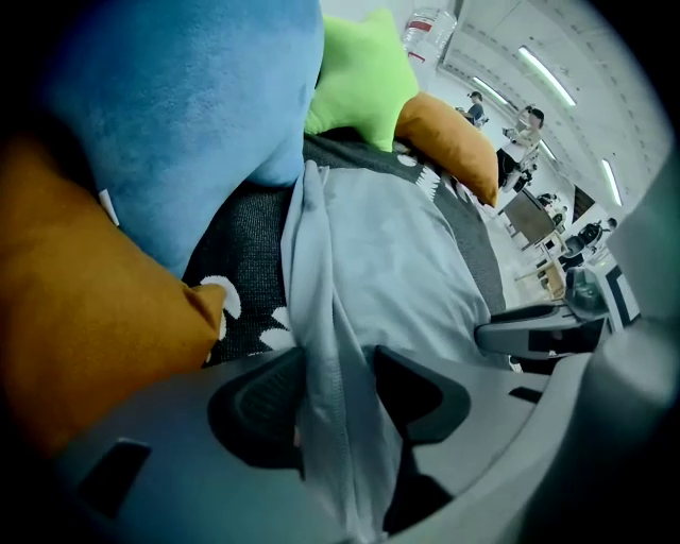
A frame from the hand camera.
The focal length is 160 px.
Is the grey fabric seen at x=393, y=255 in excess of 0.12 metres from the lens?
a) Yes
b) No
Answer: a
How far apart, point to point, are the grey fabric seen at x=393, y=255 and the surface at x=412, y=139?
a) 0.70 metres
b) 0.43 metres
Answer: b
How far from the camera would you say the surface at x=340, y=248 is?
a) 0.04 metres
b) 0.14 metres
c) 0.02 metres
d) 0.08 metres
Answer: b
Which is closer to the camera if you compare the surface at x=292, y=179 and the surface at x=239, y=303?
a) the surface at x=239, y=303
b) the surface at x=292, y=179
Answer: a
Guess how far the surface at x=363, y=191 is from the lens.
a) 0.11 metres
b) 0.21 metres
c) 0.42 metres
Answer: b
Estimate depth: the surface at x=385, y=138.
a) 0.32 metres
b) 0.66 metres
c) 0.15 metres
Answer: a
